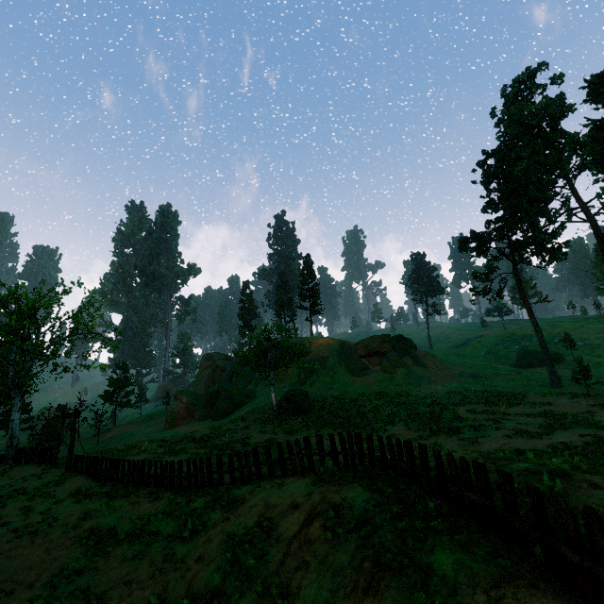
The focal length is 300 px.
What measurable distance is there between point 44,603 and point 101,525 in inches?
133

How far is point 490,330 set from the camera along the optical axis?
76000 millimetres

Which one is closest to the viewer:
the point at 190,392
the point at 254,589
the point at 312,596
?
the point at 312,596

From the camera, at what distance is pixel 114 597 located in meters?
9.12

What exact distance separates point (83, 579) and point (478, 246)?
4380 centimetres

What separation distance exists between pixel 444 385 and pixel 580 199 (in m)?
29.2

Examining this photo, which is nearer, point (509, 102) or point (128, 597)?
point (128, 597)

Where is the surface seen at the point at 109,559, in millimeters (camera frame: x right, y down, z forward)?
(-6860, 9141, 10734)

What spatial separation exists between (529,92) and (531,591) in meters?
57.9

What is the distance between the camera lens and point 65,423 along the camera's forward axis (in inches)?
891

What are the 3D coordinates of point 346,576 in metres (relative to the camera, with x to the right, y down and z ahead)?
(0.86, 5.27, 5.80)

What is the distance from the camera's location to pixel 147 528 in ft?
38.1

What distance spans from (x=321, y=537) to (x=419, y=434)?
17.6 m

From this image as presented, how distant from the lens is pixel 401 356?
150 feet

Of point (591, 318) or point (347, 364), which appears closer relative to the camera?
point (347, 364)

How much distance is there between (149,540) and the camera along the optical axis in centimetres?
1098

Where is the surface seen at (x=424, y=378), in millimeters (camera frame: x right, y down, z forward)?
(15935, 10028, 39375)

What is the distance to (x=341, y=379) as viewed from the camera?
140 ft

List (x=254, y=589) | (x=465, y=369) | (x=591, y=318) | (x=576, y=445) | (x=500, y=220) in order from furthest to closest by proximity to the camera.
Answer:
(x=591, y=318) > (x=465, y=369) > (x=500, y=220) > (x=576, y=445) > (x=254, y=589)

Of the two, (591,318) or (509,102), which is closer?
(509,102)

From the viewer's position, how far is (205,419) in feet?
139

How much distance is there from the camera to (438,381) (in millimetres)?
38469

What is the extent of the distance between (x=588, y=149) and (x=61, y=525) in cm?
5708
